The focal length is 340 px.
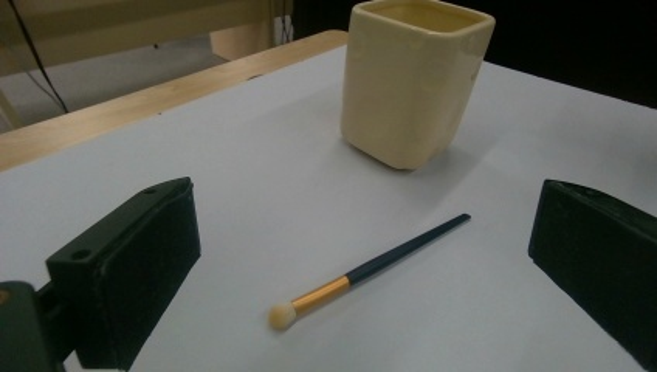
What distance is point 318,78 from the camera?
404 mm

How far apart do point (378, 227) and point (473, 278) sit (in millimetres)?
66

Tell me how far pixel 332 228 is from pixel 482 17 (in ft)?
0.61

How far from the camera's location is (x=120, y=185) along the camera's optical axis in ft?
0.80

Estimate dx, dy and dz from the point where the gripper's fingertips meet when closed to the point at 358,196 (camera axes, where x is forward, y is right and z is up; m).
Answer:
(0.141, 0.013, -0.005)

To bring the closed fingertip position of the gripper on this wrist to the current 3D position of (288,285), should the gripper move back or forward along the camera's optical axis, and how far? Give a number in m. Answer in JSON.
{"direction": "forward", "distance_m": 0.081}

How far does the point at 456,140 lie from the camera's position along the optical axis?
12.62 inches

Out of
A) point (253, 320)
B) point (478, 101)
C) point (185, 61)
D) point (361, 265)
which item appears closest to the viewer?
point (253, 320)

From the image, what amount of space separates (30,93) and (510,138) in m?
2.01

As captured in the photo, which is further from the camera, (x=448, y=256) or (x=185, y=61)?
(x=185, y=61)

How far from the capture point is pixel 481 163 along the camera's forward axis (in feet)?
0.96

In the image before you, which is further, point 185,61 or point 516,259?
point 185,61

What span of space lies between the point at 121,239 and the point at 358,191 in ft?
0.67

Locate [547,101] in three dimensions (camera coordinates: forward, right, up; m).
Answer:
(0.393, 0.258, 0.100)

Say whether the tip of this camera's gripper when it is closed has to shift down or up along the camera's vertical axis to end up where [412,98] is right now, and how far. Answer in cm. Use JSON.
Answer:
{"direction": "up", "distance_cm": 6.2}

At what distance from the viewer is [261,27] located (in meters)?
1.73

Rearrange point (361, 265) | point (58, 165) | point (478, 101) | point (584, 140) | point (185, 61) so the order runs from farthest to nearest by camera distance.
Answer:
point (185, 61) → point (478, 101) → point (584, 140) → point (58, 165) → point (361, 265)

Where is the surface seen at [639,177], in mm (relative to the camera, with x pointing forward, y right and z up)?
(291, 271, 8)

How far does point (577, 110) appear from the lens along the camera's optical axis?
1.242 ft

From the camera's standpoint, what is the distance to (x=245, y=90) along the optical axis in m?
0.37

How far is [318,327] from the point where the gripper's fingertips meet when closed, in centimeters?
9.7

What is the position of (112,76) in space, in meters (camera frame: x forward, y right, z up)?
(1.883, -1.220, 0.618)

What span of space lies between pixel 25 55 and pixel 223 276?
139.9 cm

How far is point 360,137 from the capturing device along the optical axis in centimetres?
27.8

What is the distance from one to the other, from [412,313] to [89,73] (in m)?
2.33

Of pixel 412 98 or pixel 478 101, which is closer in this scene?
pixel 412 98

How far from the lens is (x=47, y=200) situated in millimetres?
228
